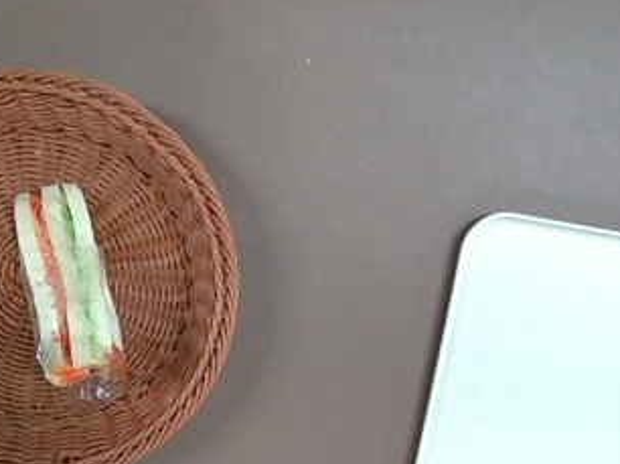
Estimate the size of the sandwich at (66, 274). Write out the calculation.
True span: about 14.3 cm
Opposite edges: (50, 184), (85, 380)
Apparent span = sqrt((85 - 50)^2 + (380 - 184)^2) = 199 px
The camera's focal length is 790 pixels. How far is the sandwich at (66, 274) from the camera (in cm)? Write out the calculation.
Depth = focal length * true span / apparent span = 790 * 14.3 / 199 = 56.8 cm
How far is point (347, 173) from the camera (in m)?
0.592
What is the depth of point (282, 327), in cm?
61.0
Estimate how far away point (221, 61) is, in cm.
57.7
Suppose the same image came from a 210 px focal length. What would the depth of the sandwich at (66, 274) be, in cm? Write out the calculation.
Depth = focal length * true span / apparent span = 210 * 14.3 / 199 = 15.1 cm
